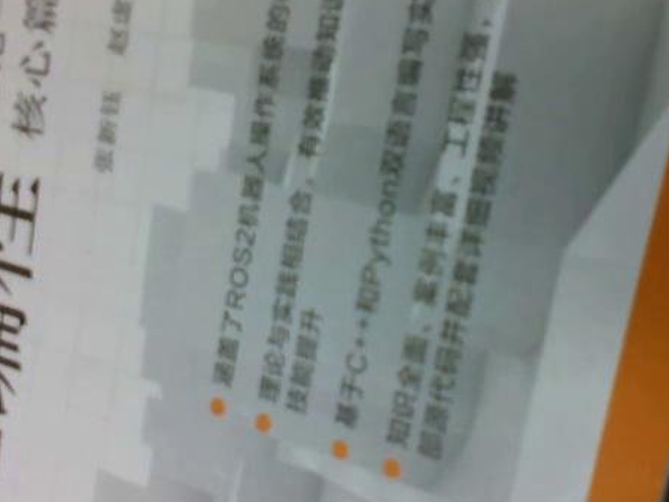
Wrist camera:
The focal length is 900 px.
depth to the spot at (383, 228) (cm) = 13.1
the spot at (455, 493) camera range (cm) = 12.8
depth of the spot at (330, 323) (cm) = 13.6
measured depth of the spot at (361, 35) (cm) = 13.2
